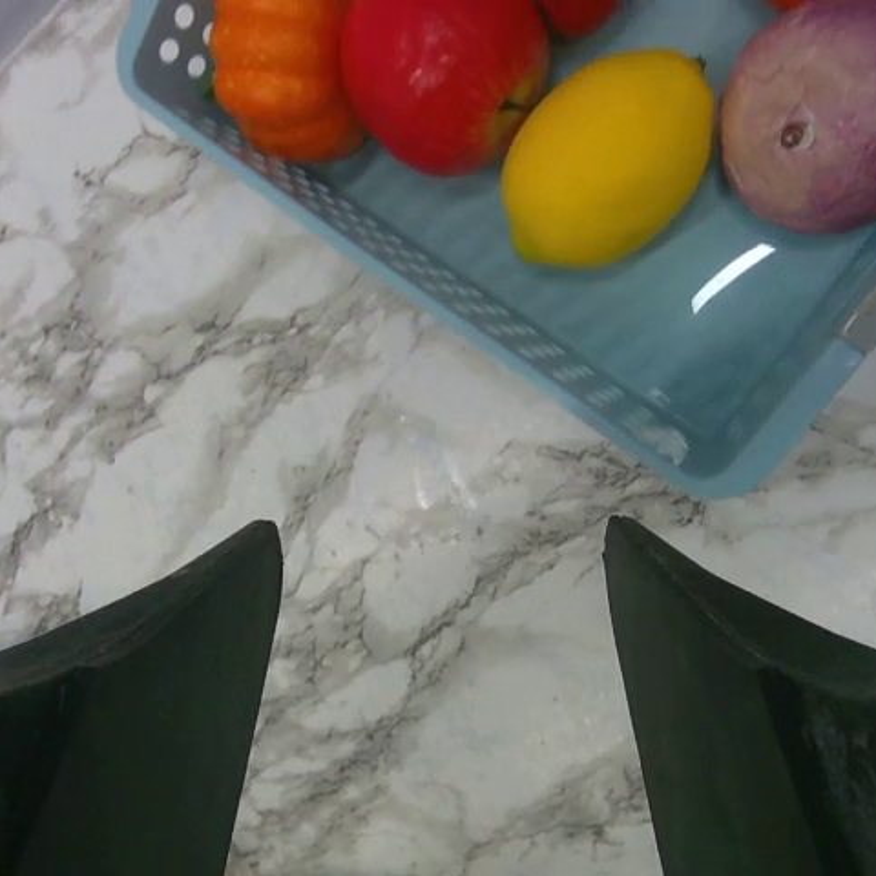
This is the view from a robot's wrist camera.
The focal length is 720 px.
Range to the orange vegetable at (x=272, y=46)?
Options: 71 millimetres | 270 millimetres | 138 millimetres
-> 270 millimetres
Please estimate how far the purple onion at (x=840, y=95) lies from the yellow lemon at (x=608, y=156).
Options: 41 millimetres | 23 millimetres | 131 millimetres | 73 millimetres
-> 73 millimetres
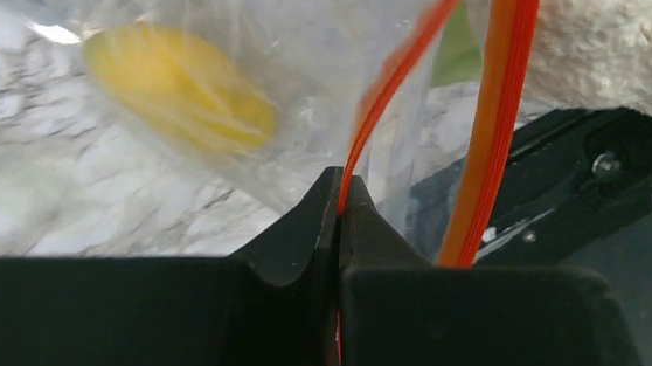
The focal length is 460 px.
Range to the yellow fruit?
Options: 314 millimetres | 508 millimetres
-> 314 millimetres
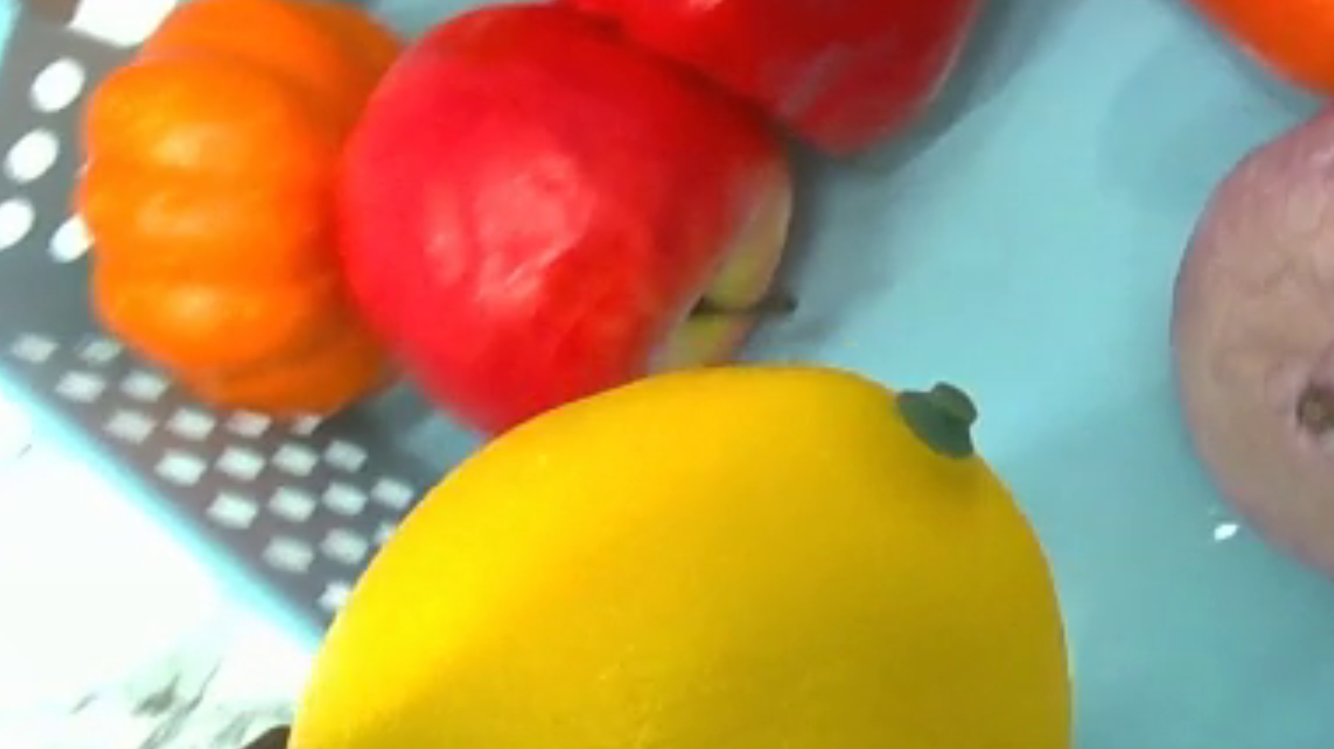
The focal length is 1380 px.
Range to the red apple?
Options: 359 millimetres | 217 millimetres | 131 millimetres
-> 217 millimetres
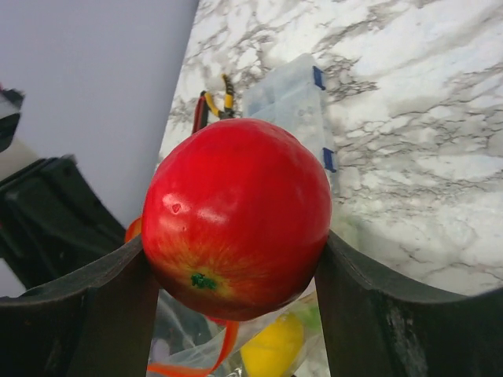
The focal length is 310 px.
Range to the red fruit at (x=238, y=208)?
Options: 26 millimetres | 94 millimetres | 49 millimetres | 179 millimetres
-> 94 millimetres
